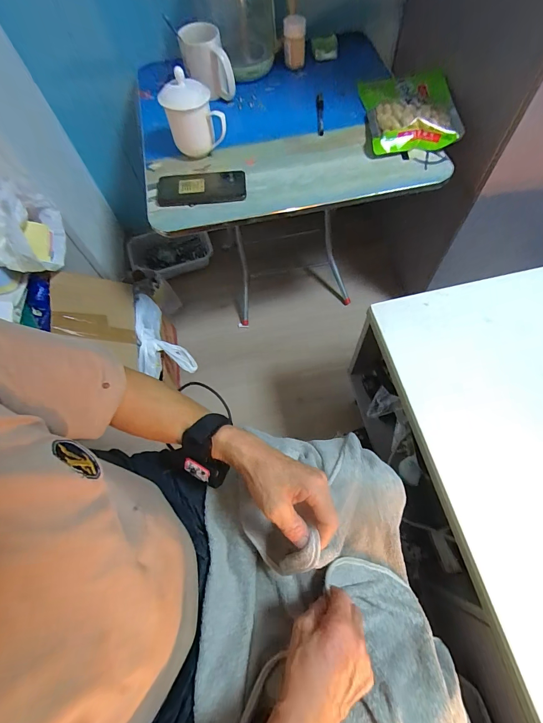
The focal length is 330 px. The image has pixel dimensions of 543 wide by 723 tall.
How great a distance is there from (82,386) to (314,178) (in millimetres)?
562

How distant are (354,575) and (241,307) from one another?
0.855 m

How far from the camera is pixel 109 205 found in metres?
1.142

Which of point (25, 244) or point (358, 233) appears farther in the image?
point (358, 233)

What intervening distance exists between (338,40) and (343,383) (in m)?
0.836

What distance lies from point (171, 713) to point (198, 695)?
3.9 cm

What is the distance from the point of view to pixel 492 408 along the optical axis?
0.593m

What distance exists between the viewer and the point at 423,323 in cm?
58.9

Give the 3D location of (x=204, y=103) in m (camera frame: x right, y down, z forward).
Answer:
(-0.114, -0.443, 0.601)

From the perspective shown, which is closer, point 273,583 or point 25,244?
point 273,583

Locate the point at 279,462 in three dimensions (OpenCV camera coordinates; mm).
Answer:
(10, 116, 359)

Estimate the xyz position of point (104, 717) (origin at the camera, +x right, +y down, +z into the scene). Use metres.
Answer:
(-0.120, 0.259, 0.225)

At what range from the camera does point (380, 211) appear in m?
0.971

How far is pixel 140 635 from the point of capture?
26.2cm

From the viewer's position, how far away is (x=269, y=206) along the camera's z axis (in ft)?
2.049

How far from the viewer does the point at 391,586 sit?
0.422m

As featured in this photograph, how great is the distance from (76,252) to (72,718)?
94.6 cm

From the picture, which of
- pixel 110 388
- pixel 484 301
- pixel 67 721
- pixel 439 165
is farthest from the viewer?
pixel 439 165

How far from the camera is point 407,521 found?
65.5 cm

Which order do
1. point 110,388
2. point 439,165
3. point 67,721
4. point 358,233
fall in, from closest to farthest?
point 67,721 → point 110,388 → point 439,165 → point 358,233

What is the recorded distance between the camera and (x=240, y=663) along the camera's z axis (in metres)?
0.365

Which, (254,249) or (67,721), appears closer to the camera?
(67,721)

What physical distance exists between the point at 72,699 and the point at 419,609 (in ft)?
1.330
